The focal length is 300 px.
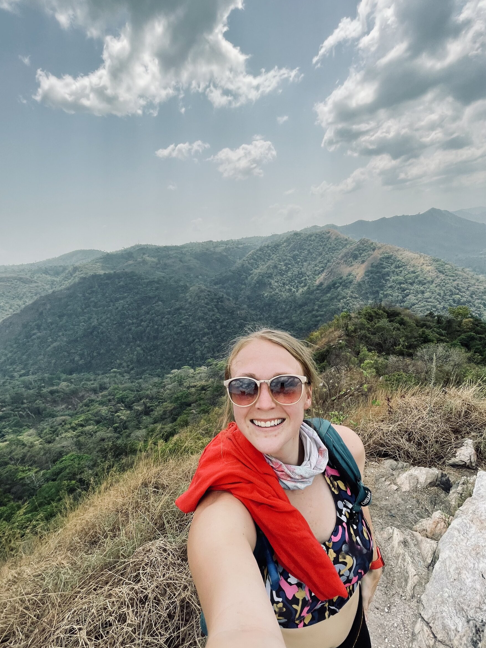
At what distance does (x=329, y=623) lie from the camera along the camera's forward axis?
1163 millimetres

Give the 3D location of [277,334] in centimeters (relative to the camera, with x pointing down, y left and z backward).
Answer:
(6, -17, -145)

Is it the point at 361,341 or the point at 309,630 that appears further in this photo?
the point at 361,341

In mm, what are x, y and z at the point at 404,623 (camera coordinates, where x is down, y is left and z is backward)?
(1858, -1002, -1768)

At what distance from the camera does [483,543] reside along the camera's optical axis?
168cm

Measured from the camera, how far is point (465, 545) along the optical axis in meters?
1.72

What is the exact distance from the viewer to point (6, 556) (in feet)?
10.5

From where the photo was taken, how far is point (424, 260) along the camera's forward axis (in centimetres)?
7288

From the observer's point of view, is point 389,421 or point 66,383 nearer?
point 389,421

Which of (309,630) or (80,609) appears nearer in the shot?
(309,630)

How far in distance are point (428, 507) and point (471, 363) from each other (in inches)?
463

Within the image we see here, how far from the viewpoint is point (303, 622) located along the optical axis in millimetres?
1043

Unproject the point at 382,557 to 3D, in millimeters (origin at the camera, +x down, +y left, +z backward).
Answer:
(1699, -1013, -2089)

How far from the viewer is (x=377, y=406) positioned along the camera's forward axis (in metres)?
4.25

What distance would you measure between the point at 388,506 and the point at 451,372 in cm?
471

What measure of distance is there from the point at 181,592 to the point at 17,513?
39.8 feet

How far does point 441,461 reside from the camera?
10.3 ft

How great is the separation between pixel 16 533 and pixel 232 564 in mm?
4532

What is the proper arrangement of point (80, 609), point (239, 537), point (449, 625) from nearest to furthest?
point (239, 537) < point (449, 625) < point (80, 609)

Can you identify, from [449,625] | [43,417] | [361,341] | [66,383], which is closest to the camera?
[449,625]

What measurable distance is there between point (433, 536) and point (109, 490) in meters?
3.44

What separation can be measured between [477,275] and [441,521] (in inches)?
3480

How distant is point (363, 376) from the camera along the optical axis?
7739mm
